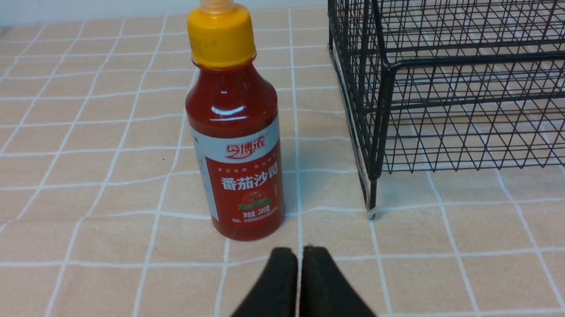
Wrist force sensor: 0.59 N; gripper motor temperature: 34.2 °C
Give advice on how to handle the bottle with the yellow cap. Grip it gently around the middle and keep it upright so that it doesn't tip or get squeezed.
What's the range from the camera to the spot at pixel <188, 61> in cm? 48.7 cm.
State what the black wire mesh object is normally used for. It is normally used for holding or storing things.
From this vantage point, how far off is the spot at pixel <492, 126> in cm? 36.2 cm.
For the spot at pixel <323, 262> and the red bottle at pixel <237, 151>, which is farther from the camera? The red bottle at pixel <237, 151>.
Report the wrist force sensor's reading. 0.59 N
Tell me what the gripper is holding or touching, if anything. The gripper doesn't appear to be holding or touching anything.
